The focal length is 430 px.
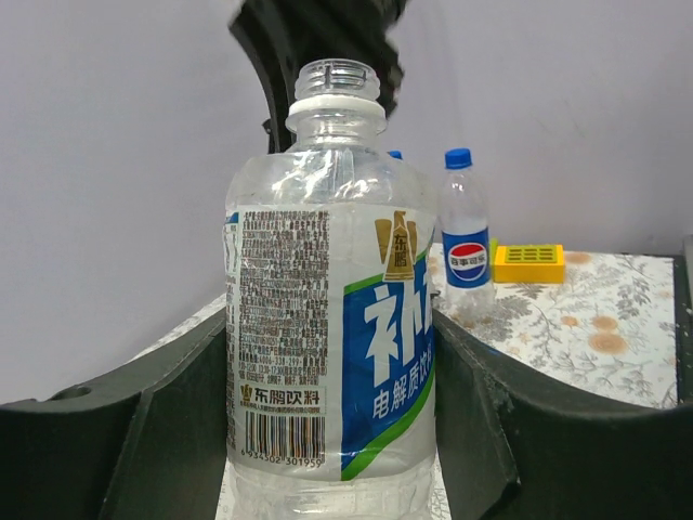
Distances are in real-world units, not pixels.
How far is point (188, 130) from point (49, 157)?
0.24 metres

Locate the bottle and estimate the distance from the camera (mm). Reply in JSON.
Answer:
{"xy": [325, 163], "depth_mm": 109}

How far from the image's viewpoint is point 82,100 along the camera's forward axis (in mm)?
616

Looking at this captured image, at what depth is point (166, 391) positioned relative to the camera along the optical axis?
8.1cm

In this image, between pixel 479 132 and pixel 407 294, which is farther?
pixel 479 132

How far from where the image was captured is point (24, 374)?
57.8 centimetres

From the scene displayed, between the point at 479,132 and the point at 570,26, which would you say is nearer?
the point at 570,26

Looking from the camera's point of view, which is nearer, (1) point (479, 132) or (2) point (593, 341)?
(2) point (593, 341)

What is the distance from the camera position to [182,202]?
769mm

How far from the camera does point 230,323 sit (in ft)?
0.38

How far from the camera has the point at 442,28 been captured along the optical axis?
2.262 ft

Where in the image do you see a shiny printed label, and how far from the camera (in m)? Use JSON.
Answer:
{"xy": [379, 347], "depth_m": 0.105}

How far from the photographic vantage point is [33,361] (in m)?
0.59

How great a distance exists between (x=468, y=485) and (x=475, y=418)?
0.72 inches

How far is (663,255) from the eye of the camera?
673 mm

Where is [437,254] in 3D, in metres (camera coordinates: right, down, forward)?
(0.185, -0.018, 0.786)

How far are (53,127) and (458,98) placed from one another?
0.63 meters

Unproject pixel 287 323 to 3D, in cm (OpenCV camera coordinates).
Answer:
(-1.2, 1.4, 10.3)

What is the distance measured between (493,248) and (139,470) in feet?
2.29
